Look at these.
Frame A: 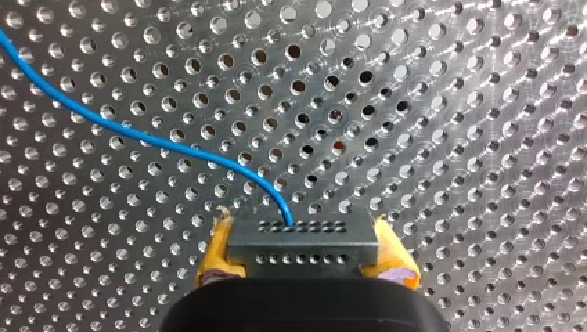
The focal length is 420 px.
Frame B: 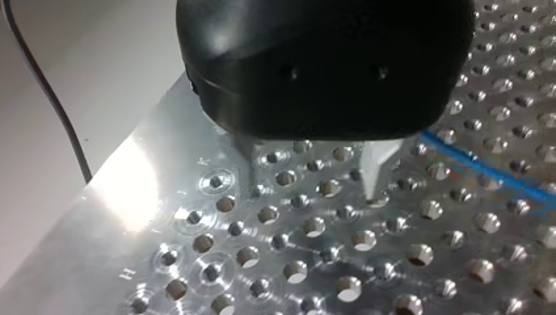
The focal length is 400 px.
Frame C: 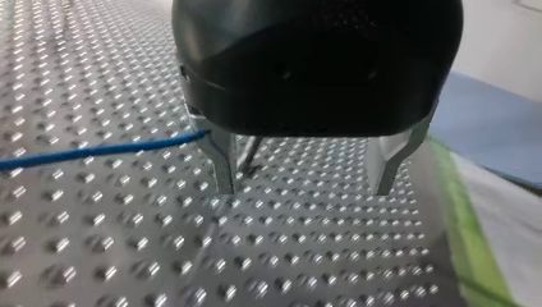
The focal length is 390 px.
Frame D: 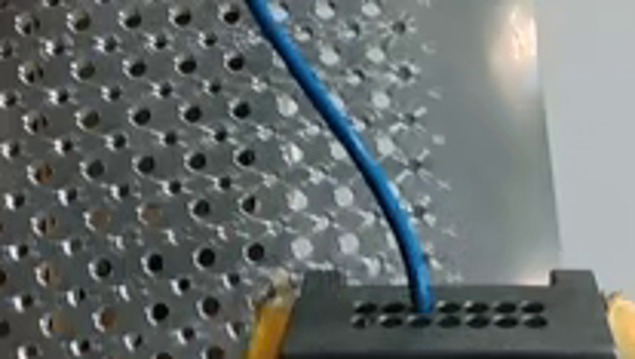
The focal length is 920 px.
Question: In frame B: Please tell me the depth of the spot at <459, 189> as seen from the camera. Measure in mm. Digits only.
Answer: 159

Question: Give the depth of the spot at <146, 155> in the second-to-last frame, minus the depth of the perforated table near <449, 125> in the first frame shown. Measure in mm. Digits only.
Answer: -38

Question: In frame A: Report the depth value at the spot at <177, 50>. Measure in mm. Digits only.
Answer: 246

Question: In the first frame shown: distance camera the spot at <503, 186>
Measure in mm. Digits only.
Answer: 261

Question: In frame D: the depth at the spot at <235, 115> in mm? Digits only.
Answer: 397

